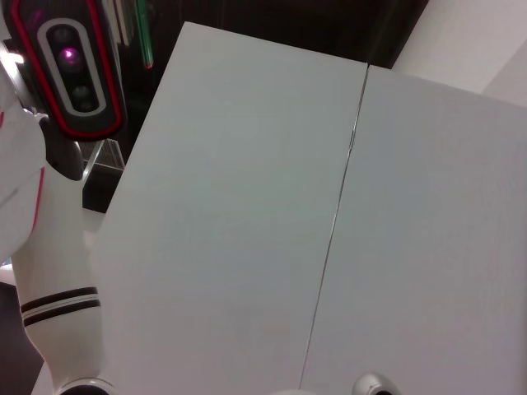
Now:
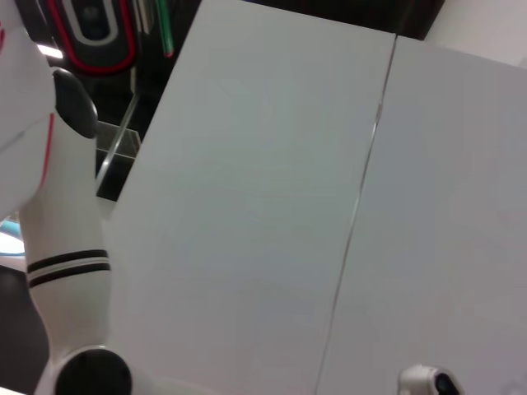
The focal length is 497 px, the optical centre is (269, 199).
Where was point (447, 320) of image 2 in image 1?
[418, 337]
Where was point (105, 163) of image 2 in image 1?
[86, 172]
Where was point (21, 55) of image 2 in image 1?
[18, 126]
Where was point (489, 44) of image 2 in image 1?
[461, 61]
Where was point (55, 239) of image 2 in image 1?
[45, 279]
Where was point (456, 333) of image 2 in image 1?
[427, 349]
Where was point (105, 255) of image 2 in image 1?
[94, 291]
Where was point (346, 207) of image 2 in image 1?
[322, 230]
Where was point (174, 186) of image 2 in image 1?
[156, 212]
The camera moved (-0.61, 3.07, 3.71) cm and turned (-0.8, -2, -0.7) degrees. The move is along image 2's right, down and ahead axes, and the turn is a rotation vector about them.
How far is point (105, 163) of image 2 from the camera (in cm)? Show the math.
Match in image 1: (86, 172)
Lens distortion: small
Without the rotation = (86, 172) rotated by (0.8, 2, 0.7) degrees = (106, 163)
Shift in x = 106 - 105 = 1 px, too small to triangulate
Depth by eye ~ 440.2 cm
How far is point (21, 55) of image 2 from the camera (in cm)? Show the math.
Match in image 1: (18, 126)
Lens distortion: small
Without the rotation = (18, 126) rotated by (0.8, 2, 0.7) degrees = (40, 117)
Shift in y = 117 - 55 = 62 px
Pixels from centre = 117 - 199 = -82 px
Depth = (focal length * move down - pixels from centre * move ahead) / shift = (497 * 3.07 - (-82) * 3.71) / 62 = (1525.79 - (-304.22)) / 62 = 1830.01 / 62 = 29.5 cm
